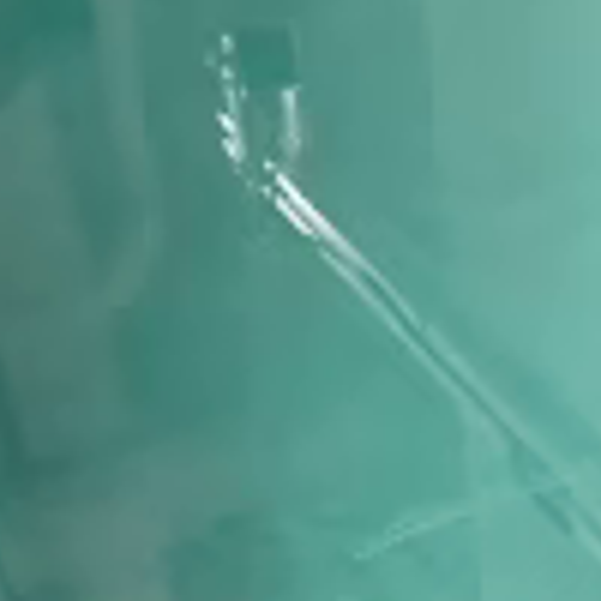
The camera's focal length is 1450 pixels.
Operator: Answer this for the image: the spot at pixel 513,435 closer to the camera than the spot at pixel 225,147?
a: Yes
b: No
Robot: b: No
Operator: From the spot at pixel 225,147, how far is the spot at pixel 339,303?
a: 44 mm
b: 95 mm
Robot: a: 44 mm
Operator: Under 170 mm from the camera, the spot at pixel 387,321?
a: Yes
b: No
Robot: b: No
Operator: distance the spot at pixel 513,435 and the spot at pixel 63,459
a: 107 mm
b: 52 mm
c: 74 mm
Robot: a: 107 mm
